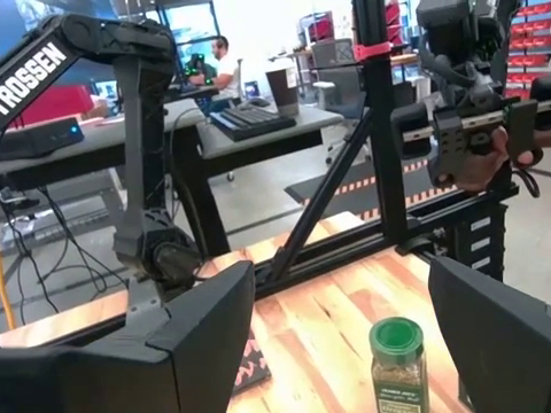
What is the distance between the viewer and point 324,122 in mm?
908

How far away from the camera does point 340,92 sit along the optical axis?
3.370m

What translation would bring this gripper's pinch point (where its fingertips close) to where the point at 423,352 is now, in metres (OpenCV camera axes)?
(0.100, 0.100, 0.185)

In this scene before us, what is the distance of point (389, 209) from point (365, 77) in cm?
21.1

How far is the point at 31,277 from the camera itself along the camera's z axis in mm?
2705

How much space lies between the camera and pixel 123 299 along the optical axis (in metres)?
0.665

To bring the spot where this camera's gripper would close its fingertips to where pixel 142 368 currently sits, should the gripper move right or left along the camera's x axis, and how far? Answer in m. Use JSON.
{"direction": "left", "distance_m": 0.039}

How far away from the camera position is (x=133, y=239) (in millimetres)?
489

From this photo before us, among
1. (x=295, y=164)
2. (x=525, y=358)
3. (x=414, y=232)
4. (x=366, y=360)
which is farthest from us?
(x=295, y=164)

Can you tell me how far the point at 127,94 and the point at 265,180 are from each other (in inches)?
115.29

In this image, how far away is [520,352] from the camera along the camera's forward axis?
0.207 feet

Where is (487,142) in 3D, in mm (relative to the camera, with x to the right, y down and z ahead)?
(194, -59, 323)

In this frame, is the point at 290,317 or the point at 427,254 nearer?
the point at 290,317

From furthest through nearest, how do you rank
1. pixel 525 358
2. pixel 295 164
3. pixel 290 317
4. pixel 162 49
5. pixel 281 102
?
pixel 295 164 > pixel 281 102 > pixel 290 317 > pixel 162 49 > pixel 525 358

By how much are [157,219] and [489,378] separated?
0.476 m

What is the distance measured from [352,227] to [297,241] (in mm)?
147

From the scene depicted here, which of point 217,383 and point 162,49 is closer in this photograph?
point 217,383

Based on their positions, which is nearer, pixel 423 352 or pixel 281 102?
pixel 423 352

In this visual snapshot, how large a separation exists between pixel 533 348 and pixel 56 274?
3010 mm

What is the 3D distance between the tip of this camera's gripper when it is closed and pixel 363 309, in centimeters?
41.7

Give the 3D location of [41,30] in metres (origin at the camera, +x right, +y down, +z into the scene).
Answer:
(-0.240, -0.182, 0.409)

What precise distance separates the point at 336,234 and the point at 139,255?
0.328 m

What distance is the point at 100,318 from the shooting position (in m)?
0.627

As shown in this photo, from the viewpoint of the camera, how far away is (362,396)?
374 mm

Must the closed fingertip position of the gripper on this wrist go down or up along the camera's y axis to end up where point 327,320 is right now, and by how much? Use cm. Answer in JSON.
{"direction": "down", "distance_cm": 13.3}

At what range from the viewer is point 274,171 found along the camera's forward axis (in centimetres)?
356.8

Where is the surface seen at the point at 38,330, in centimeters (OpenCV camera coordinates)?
(-38.1, 20.2, 63.6)
